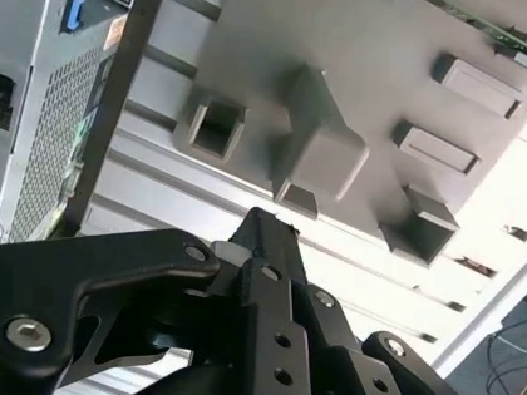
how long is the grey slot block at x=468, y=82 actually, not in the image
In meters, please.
0.059 meters

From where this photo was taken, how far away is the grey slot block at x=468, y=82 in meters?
0.314 meters

